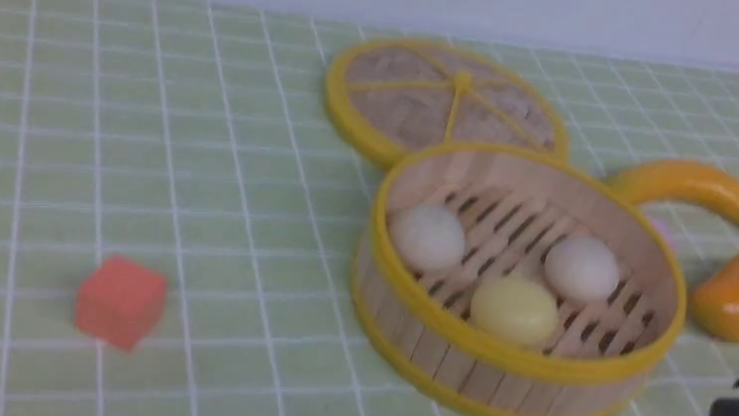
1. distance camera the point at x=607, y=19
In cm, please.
94.9 cm
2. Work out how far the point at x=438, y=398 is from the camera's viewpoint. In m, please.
0.537 m
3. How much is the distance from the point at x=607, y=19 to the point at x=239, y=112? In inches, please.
17.5 in
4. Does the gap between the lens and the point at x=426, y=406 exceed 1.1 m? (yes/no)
No
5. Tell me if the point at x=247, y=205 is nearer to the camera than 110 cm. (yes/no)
Yes
